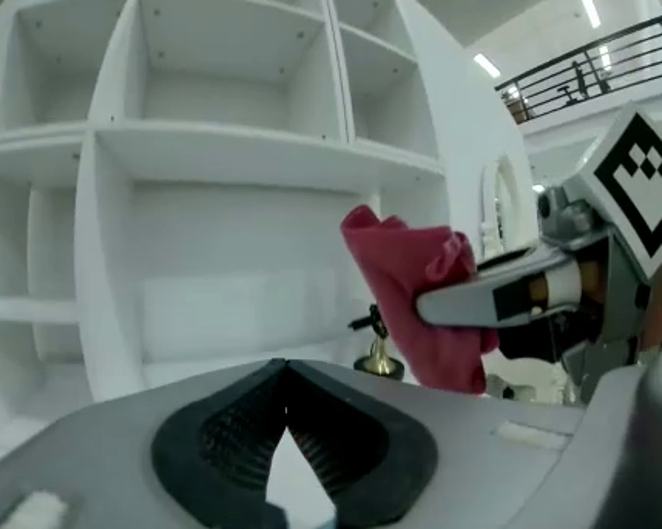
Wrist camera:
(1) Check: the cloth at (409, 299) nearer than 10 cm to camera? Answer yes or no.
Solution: No
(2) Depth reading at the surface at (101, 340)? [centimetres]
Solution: 22 cm
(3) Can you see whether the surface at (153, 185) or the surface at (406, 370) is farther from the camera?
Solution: The surface at (406, 370)
